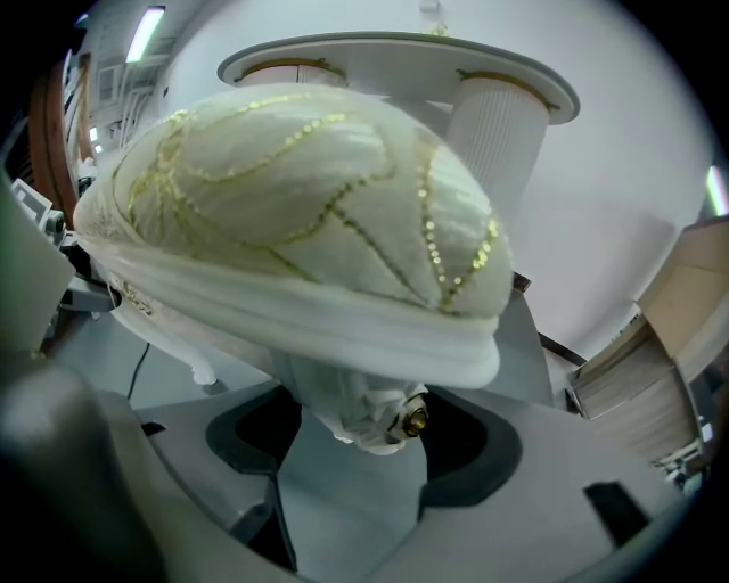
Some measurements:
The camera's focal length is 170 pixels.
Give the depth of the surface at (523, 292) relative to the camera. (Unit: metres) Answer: About 0.816 m.
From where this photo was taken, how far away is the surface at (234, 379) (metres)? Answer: About 0.322 m.
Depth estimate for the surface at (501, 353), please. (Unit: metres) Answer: About 0.508 m.
